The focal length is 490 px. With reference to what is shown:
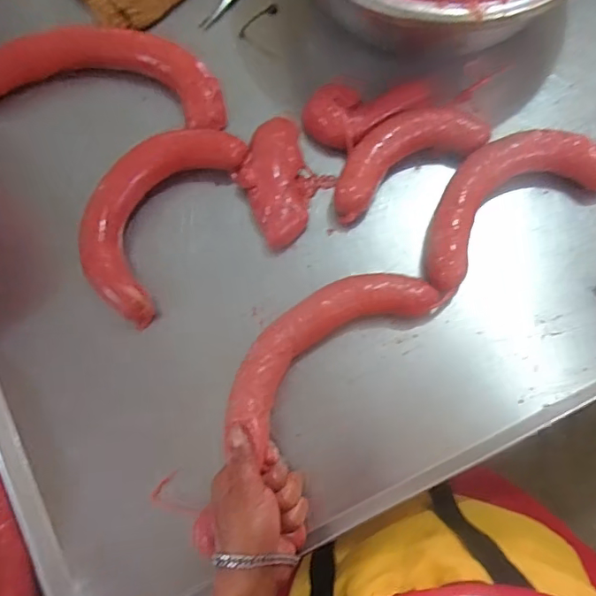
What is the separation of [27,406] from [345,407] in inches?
12.12

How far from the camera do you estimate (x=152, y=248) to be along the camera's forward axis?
52.1 cm

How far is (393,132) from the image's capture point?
0.507m

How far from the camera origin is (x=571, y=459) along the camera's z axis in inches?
46.44

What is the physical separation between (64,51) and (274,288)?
331 mm

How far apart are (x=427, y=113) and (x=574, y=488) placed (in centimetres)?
110.5

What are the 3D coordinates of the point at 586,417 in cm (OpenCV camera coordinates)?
(75.2, 31.1, 118.4)

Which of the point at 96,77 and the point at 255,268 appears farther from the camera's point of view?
the point at 96,77

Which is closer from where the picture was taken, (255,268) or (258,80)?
(255,268)

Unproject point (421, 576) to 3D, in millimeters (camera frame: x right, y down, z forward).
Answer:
(102, 228, 374)

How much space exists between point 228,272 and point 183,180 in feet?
0.355

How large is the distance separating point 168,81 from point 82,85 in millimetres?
93

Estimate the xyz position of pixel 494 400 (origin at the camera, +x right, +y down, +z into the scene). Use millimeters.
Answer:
(195, 101, 459)

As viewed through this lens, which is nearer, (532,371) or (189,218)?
(532,371)

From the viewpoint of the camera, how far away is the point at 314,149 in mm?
545

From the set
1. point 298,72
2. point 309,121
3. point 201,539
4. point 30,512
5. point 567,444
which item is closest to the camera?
point 201,539

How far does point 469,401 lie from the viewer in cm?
46.7

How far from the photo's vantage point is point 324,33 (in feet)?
2.001

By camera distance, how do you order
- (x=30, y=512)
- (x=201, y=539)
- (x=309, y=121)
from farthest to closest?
(x=309, y=121)
(x=30, y=512)
(x=201, y=539)

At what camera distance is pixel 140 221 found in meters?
0.525

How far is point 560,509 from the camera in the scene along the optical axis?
1.164 meters

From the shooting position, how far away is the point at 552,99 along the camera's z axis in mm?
542

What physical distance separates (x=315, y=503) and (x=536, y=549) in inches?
8.29
